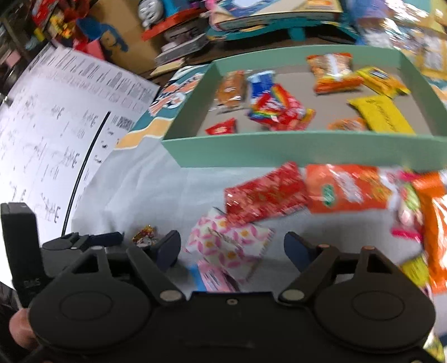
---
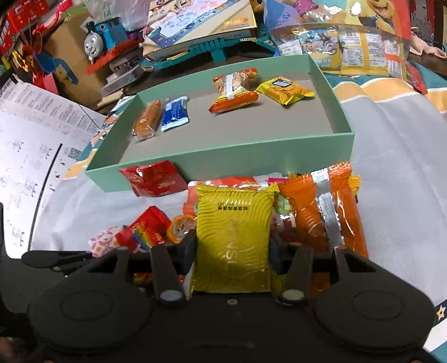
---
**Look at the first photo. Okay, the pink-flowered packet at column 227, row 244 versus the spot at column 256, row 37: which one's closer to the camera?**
the pink-flowered packet at column 227, row 244

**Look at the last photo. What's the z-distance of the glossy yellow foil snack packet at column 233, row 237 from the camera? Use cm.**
about 12.7cm

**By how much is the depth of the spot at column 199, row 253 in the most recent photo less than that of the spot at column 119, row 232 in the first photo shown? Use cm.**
14.5cm

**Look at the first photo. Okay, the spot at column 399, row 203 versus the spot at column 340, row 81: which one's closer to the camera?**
the spot at column 399, row 203

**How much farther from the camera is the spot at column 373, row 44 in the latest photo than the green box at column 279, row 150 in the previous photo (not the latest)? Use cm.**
4.3cm

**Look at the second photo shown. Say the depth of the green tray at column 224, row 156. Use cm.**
about 21.7cm

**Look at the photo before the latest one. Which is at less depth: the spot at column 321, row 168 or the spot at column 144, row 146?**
the spot at column 321, row 168

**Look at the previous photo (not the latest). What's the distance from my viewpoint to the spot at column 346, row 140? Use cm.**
about 16.9cm

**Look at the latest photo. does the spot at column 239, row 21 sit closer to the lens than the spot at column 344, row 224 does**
no

